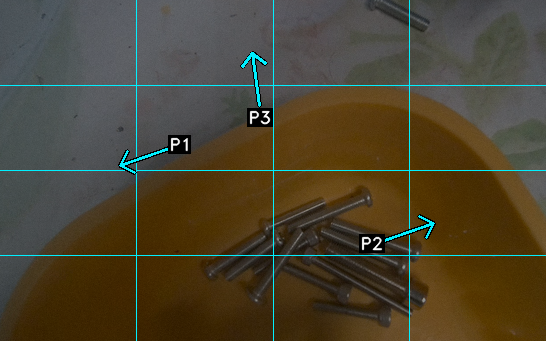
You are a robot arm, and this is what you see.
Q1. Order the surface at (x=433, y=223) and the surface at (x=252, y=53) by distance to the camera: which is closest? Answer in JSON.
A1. {"answer": "surface at (x=433, y=223)"}

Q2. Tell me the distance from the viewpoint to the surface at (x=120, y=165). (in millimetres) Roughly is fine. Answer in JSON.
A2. {"answer_mm": 177}

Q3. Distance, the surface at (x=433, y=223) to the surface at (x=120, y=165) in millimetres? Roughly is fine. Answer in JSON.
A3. {"answer_mm": 164}

